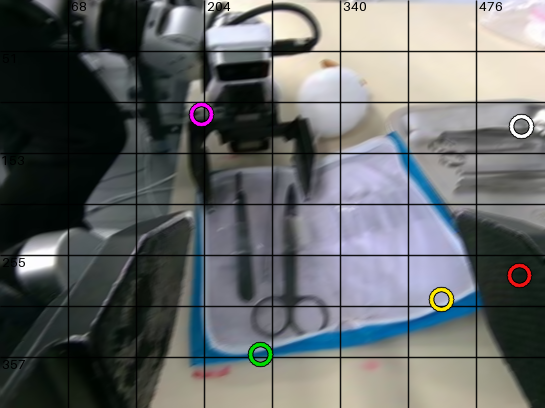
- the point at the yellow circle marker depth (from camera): 224 millimeters
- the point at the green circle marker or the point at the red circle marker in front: the point at the red circle marker
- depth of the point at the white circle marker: 388 millimeters
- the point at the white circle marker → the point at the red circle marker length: 395 millimeters
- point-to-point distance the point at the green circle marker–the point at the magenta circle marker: 188 millimeters
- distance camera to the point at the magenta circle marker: 308 millimeters
